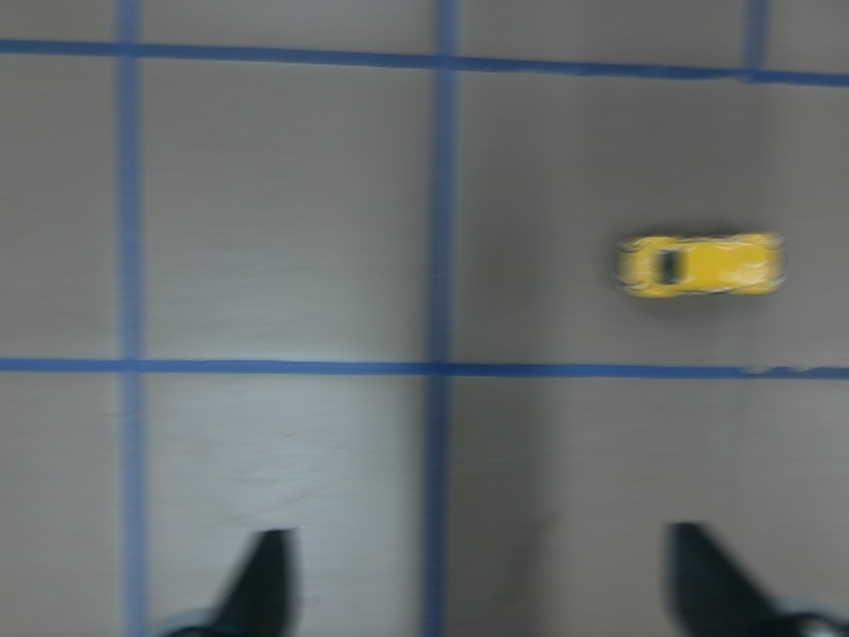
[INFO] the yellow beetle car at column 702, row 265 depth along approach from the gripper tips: 31 cm.
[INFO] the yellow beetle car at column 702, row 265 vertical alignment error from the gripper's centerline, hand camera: Up: 6 cm.
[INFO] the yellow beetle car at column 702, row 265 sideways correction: Right: 19 cm.
